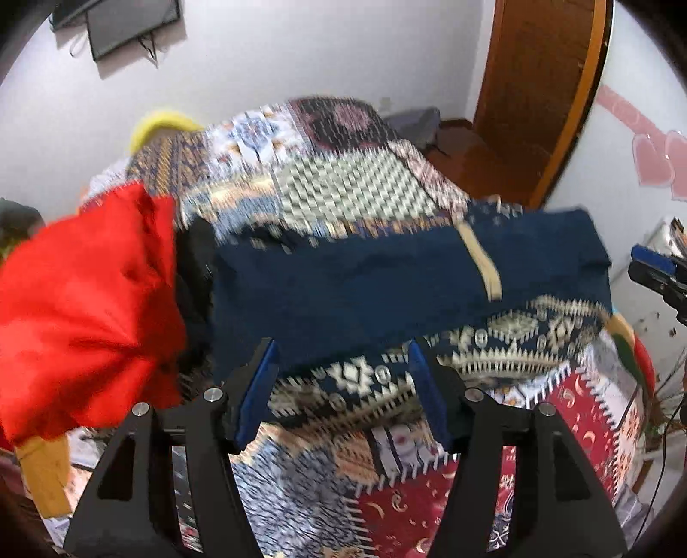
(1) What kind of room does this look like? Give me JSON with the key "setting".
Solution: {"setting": "bedroom"}
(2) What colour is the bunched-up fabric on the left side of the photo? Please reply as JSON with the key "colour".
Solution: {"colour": "red"}
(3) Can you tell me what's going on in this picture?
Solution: Black gripper jaws with blue pads reach toward a navy piece of clothing laid on a bed with a patchwork-patterned cover, with red fabric on the left and a wooden door in the background.
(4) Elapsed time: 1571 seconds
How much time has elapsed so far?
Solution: 1571 seconds have elapsed.
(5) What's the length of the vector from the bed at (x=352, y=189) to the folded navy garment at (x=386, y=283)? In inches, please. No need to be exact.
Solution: 11 in
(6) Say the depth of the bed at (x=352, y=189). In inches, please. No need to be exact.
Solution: 17 in
